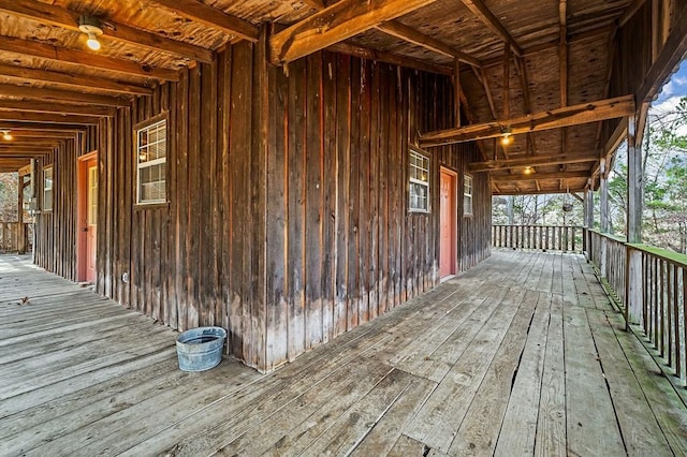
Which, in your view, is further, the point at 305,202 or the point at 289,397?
the point at 305,202

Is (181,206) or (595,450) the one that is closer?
(595,450)

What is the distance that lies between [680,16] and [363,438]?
3.48 m

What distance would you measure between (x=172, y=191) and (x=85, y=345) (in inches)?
65.0

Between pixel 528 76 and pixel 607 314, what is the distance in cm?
421

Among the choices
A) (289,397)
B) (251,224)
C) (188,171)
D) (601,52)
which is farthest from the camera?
(601,52)

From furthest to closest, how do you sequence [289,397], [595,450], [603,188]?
[603,188]
[289,397]
[595,450]

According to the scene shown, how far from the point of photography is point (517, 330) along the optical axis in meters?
3.28

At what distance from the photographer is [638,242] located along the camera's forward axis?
3471mm

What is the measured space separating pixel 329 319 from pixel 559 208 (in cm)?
2109

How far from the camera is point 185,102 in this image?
318cm

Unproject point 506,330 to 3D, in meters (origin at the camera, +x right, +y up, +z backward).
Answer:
(1.73, -1.09, -3.28)

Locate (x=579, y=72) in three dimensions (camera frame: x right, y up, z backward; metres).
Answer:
(4.14, 2.74, -5.41)

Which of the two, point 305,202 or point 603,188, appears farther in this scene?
point 603,188

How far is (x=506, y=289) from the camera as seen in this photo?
5.24m

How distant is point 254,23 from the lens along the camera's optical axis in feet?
7.91

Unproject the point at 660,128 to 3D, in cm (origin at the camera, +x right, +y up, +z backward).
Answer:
(1038, 328, -1008)

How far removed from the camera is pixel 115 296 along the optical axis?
4297mm

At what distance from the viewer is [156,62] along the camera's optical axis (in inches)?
119

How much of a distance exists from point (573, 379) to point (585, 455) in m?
0.90

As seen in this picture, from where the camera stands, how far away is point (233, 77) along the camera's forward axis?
268 cm

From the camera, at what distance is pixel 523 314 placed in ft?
12.6

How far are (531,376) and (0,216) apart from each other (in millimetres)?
20405
